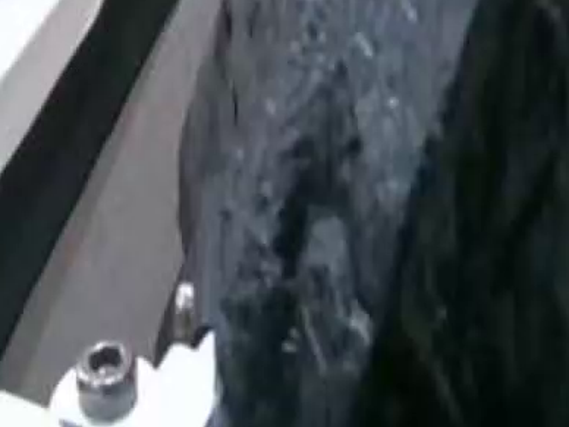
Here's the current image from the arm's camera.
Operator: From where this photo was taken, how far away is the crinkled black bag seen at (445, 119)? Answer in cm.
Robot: 6.3 cm
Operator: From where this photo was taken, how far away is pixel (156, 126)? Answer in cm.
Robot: 51.4 cm
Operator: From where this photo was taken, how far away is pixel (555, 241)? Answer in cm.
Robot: 6.7 cm
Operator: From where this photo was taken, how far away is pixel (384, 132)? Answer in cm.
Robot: 6.6 cm
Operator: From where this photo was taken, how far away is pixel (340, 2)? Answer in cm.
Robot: 7.1 cm
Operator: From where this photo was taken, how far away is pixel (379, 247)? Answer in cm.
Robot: 6.5 cm
